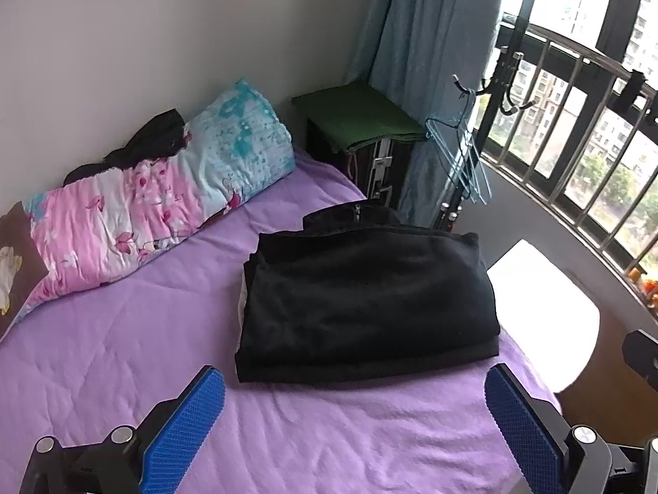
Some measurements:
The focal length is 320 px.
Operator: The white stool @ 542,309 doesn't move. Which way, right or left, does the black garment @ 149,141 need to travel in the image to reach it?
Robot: Right.
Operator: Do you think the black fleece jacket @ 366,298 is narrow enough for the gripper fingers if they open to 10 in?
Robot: No.
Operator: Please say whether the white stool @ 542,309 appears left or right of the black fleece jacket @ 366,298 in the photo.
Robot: Right.
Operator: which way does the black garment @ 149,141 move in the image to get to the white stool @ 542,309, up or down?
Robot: Down.
